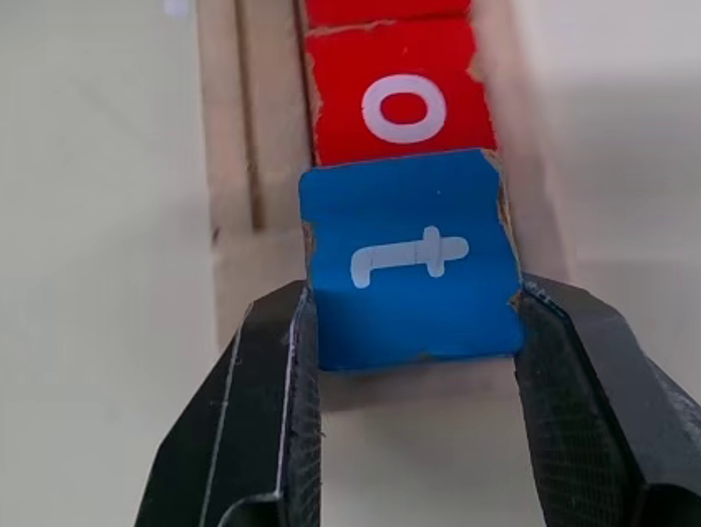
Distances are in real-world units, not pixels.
Prompt: Measure the straight-line distance from the spot at x=352, y=378 to the spot at x=459, y=24. Tell me briefly.
Response: Estimated: 6.6 centimeters.

Prompt: Can you tell if the spot at x=459, y=24 is more than 6 centimeters away from the camera?
Response: Yes.

Prompt: The spot at x=607, y=526 closer than 10 centimeters to the lens?
Response: Yes.

Prompt: How far do you reckon the spot at x=151, y=67 is from the spot at x=537, y=156? Tell me briefly.
Response: 7.7 centimeters or so.

Prompt: Depth of the spot at x=151, y=67 from the viewer? Tell me briefly.
Response: 12.8 centimeters, roughly.

Prompt: Give me the range from the camera to the spot at x=580, y=184. Tell me briefly.
Response: The spot at x=580, y=184 sits about 12.3 centimeters away.

Prompt: What's the depth of the spot at x=537, y=156 in this frame? Tell me briefly.
Response: Roughly 12.2 centimeters from the viewpoint.

Prompt: How far is the spot at x=489, y=217 from where the picture was taken? Tell me briefly.
Response: I'd say 9.9 centimeters.

